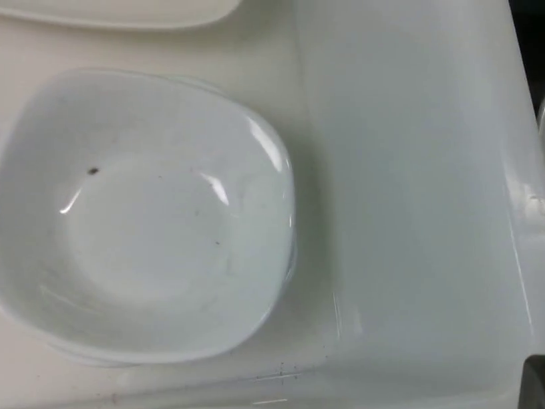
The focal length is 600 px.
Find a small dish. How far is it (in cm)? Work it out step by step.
Pixel: (135, 213)
Edge pixels: (129, 362), (148, 75)
Apparent size = √((148 − 129)² + (362 − 75)²) = 288 px
Physical size ≈ 12.8 cm
Distance from the camera = focal length × physical size ÷ apparent size = 600 × 12.8 ÷ 288 = 26.7 cm
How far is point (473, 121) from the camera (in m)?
0.209
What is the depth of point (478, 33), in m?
0.210
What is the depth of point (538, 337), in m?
0.187
